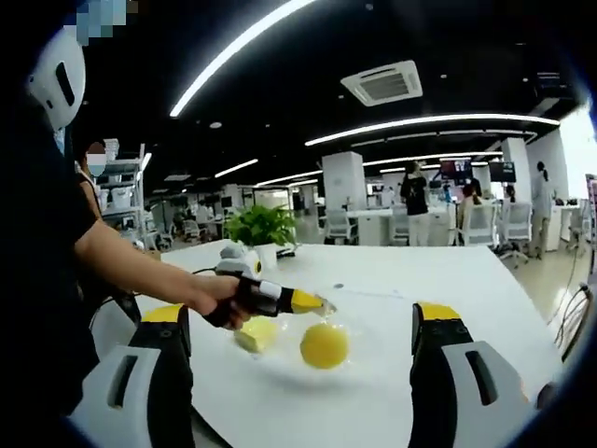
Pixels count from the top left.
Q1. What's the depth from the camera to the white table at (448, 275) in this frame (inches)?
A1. Close to 21.9 in.

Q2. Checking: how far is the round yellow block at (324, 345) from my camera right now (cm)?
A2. Depth: 23.7 cm.

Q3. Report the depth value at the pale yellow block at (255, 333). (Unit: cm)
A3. Its depth is about 37.6 cm.

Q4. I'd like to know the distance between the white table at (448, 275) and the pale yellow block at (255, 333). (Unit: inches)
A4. About 26.5 in, straight-line.

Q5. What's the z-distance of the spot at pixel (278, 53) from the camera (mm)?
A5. Maybe 1661 mm.

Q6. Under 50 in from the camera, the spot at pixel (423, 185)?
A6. no

